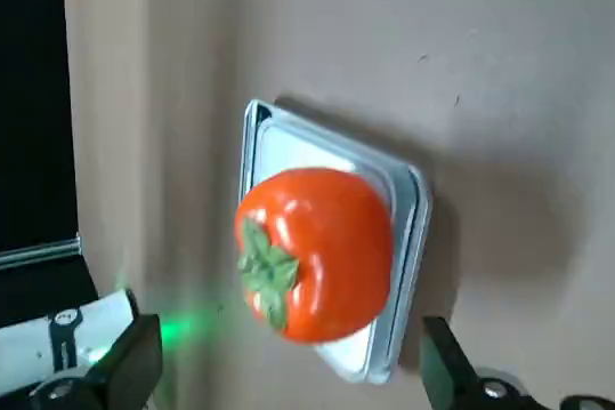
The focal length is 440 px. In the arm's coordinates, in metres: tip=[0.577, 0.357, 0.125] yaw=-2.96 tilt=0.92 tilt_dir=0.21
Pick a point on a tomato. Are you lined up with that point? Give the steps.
Tomato: at (316, 255)
Where the gripper would land, going straight down: (488, 249)
Error right in the picture ≈ -0.023 m
Error up in the picture ≈ 0.011 m
Picture right, in the arm's axes = (cos(yaw), sin(yaw)) = (cos(-2.96), sin(-2.96)) = (-0.984, -0.181)
Picture up, in the arm's axes = (-sin(yaw), cos(yaw)) = (0.181, -0.984)
Move = error right × picture right + error up × picture up = -0.023 × (-0.984, -0.181) + 0.011 × (0.181, -0.984) = (0.025, -0.007) m
Target = tip + move = (0.577, 0.357) + (0.025, -0.007) = (0.602, 0.350) m
Distance to move = √(0.025² + (-0.007)²) = 0.026 m
Lined up (within 0.02 m)? 0.026 ≥ 0.02, so no
